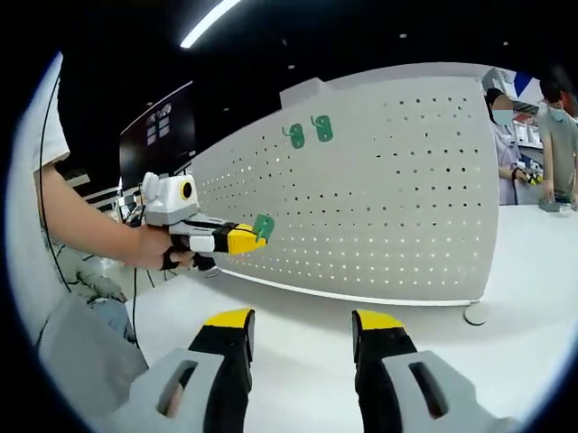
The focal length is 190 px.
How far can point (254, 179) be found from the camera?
1.278 ft

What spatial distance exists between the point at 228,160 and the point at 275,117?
163mm

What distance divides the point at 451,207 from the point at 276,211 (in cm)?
31.3

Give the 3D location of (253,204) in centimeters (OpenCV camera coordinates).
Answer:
(-10.2, -3.8, 41.0)

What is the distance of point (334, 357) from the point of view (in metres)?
0.22

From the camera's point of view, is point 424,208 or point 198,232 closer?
point 198,232

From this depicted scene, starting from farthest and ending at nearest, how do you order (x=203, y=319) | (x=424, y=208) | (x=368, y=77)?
(x=368, y=77), (x=203, y=319), (x=424, y=208)

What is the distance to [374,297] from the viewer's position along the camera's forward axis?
0.32 m

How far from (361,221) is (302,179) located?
0.411 feet

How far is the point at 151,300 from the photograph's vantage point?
40.8 cm

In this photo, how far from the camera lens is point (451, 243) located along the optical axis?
0.732ft

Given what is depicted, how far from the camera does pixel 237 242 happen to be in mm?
227

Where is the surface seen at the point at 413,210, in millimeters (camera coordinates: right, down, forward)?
(166, -16, 246)

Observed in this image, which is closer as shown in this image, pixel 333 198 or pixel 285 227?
pixel 333 198

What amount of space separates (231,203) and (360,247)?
0.32 metres

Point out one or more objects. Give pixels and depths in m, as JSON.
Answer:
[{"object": "pegboard", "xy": [388, 190], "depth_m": 0.259}, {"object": "mounted hooks", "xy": [296, 136], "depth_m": 0.310}]

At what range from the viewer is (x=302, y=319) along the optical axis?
1.036 ft

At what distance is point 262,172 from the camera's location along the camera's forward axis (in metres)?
0.37
